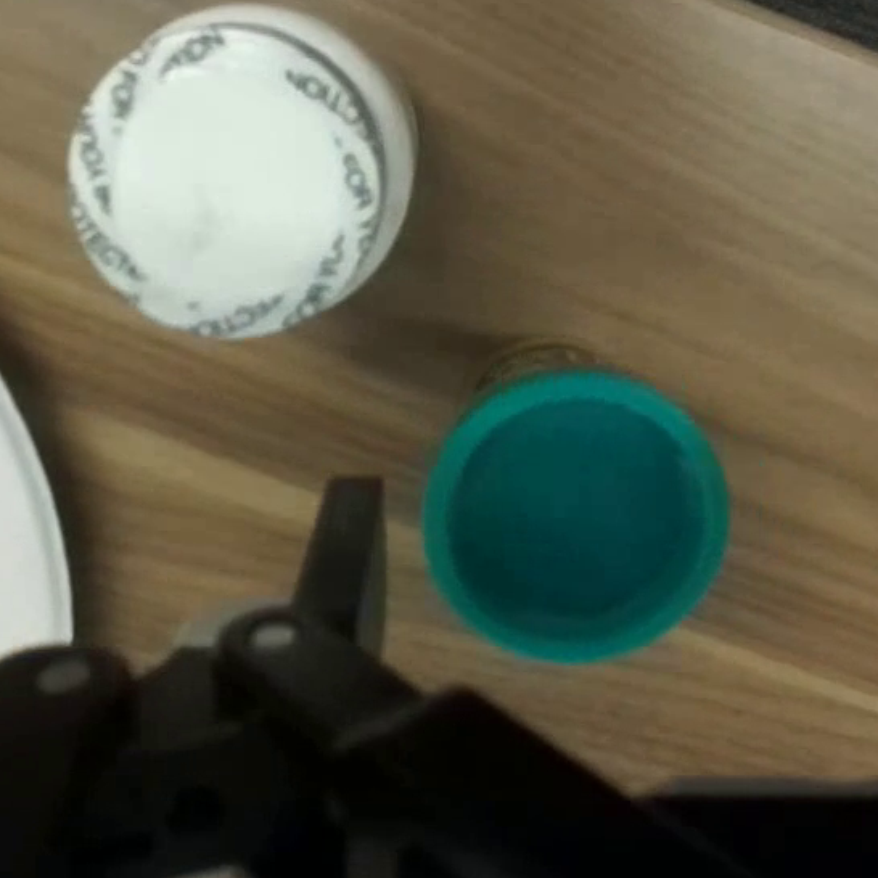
- Identify the direction, left or right, in which the green-lidded pot @ 573,516 must move to be horizontally centred in the picture.
= left
- Is the green-lidded pot @ 573,516 under 0.98 inches across?
= no
